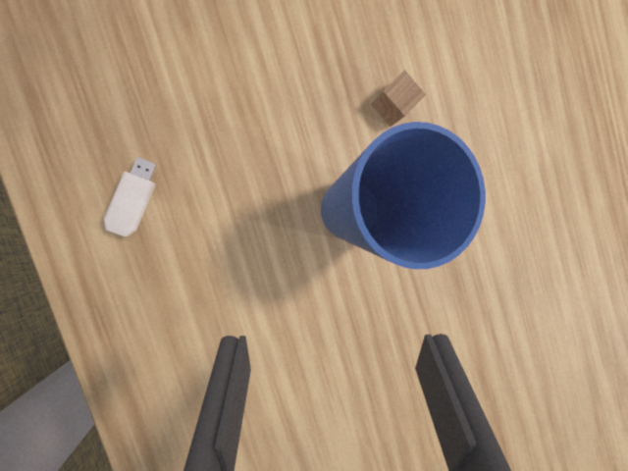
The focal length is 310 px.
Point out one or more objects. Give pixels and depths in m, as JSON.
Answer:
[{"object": "cup", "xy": [409, 197], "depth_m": 0.204}, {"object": "plug", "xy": [130, 198], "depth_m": 0.203}, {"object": "cube", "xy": [398, 98], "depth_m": 0.226}]

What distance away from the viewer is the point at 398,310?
0.255 metres

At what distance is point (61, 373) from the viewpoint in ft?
1.375

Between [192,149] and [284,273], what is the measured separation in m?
0.109

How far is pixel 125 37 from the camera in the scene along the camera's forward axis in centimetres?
21.0

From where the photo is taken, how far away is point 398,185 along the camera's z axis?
0.688ft

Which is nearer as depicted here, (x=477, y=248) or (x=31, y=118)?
(x=31, y=118)

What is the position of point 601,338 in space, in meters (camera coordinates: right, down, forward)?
(0.274, 0.098, 0.300)

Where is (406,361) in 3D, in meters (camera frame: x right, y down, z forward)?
(0.076, 0.103, 0.257)

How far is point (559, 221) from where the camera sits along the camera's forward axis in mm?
287

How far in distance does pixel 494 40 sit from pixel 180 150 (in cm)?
27.4

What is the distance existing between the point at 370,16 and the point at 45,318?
0.674m

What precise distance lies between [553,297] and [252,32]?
33.8 centimetres

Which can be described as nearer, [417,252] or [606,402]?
[417,252]

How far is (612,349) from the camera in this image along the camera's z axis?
0.994 ft

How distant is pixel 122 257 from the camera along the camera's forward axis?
0.211 metres

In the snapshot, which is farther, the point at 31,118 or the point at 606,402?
the point at 606,402

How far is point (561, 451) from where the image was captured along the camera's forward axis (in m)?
0.292
